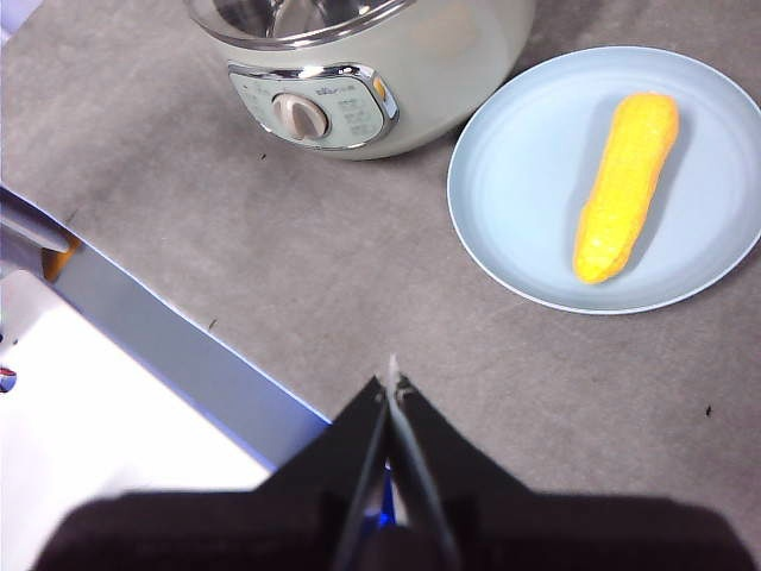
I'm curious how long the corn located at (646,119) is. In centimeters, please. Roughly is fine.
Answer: Probably 13 cm.
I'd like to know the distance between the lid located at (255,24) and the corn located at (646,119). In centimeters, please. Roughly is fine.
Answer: 28 cm or so.
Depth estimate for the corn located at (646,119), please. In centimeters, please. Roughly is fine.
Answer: The depth is 33 cm.
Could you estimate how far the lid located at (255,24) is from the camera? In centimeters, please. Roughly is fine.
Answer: It's 40 cm away.
